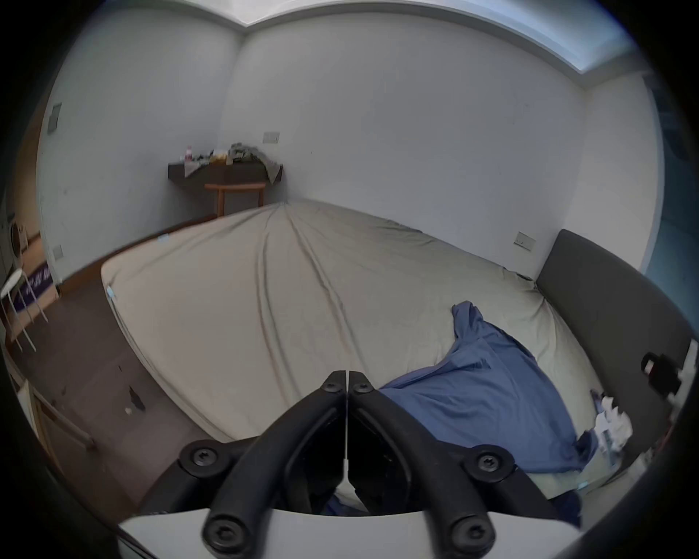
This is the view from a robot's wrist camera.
Operator: How far off is pixel (206, 270) from pixel (180, 248)? Answer in inches. Number only.
Robot: 8.0
Operator: Give me the range from the camera to pixel (419, 181). Answer in inches. Number only.
Robot: 51.0
Operator: depth of pixel (401, 359)
Answer in inches. Number only.
Robot: 16.0
Operator: Is pixel (480, 388) more distant from the camera than 6.2 inches? Answer yes or no.
Robot: Yes.
